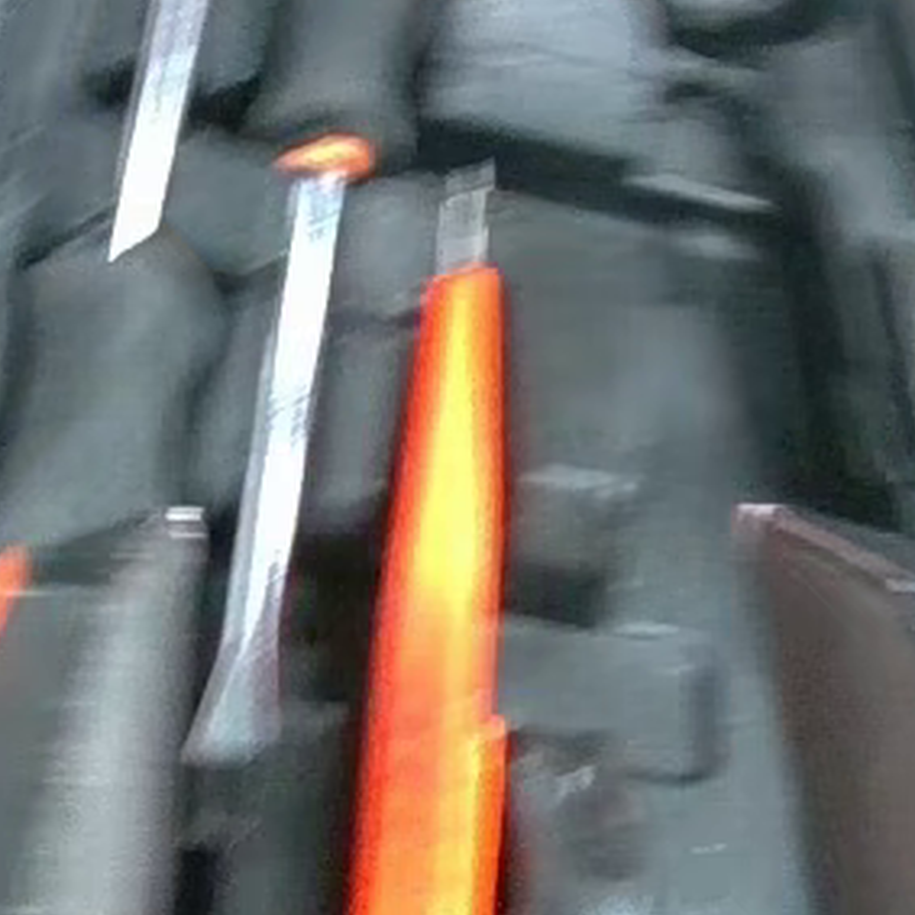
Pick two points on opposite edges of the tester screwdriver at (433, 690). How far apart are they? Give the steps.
Real size ≈ 1.3 cm
Endpoints: (369, 686), (491, 694)
Size in the image = sqrt((491 - 369)^2 + (694 - 686)^2) = 122 px
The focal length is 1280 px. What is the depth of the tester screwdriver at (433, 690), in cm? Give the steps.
Distance from the camera = focal length * real size / size in the image = 1280 * 1.3 / 122 = 13.6 cm
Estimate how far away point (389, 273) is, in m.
0.163
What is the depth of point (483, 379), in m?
0.159
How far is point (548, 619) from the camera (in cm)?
15.7
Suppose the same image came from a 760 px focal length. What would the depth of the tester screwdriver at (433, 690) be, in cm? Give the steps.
Distance from the camera = focal length * real size / size in the image = 760 * 1.3 / 122 = 8.1 cm
